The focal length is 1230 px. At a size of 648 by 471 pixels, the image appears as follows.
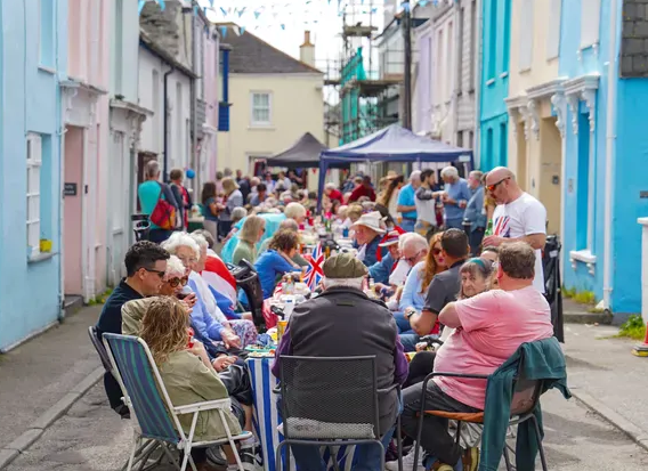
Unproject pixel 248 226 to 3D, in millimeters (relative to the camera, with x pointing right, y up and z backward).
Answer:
(-793, 95, -12877)

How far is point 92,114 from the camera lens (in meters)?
17.6

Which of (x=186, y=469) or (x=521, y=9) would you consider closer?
(x=186, y=469)

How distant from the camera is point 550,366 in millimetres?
6673

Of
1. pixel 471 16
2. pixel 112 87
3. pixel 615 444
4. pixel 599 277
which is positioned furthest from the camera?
pixel 471 16

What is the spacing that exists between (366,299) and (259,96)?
2063 inches

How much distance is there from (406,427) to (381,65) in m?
41.7

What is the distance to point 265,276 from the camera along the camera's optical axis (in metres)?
11.9

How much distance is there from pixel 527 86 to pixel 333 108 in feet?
139

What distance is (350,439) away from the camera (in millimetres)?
6412

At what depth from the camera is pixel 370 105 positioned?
5262 cm

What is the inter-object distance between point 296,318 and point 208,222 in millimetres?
18811

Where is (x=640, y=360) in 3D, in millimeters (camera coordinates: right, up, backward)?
(3122, -1237, -12092)

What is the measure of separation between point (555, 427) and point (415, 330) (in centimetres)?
166

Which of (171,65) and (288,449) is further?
(171,65)

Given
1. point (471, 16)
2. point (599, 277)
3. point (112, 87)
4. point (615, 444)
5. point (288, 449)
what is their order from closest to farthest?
point (288, 449) → point (615, 444) → point (599, 277) → point (112, 87) → point (471, 16)

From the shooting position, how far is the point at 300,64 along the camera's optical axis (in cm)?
5931

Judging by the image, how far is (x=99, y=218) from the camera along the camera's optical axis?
1886 cm

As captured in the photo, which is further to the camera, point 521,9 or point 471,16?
point 471,16

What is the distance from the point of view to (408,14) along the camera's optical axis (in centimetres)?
2657

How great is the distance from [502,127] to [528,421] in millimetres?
17912

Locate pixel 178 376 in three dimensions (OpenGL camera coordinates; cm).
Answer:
(-77, -75, -652)

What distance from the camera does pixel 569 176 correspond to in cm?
1819
